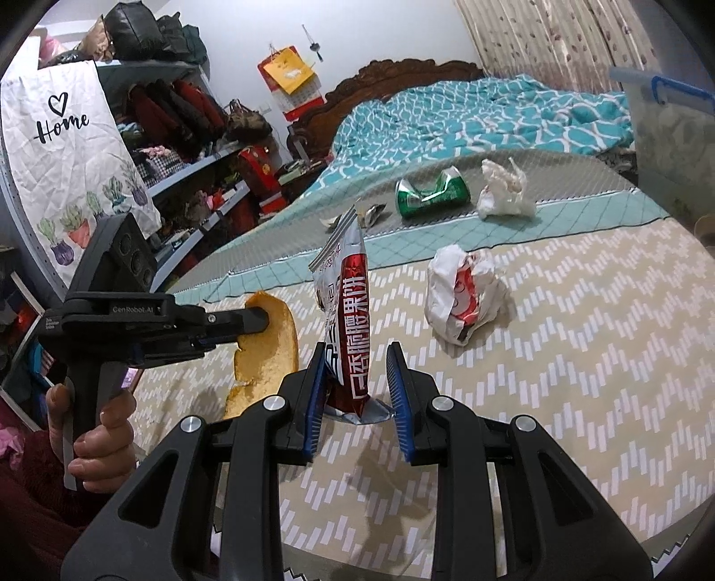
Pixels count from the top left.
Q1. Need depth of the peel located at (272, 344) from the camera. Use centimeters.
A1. 18.1

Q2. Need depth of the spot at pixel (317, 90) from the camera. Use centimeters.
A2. 192.7

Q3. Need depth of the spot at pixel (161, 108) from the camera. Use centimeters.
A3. 114.3

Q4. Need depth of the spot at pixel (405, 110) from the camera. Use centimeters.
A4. 164.1

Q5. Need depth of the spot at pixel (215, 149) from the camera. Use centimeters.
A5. 173.7

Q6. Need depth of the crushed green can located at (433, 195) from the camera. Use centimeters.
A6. 34.3

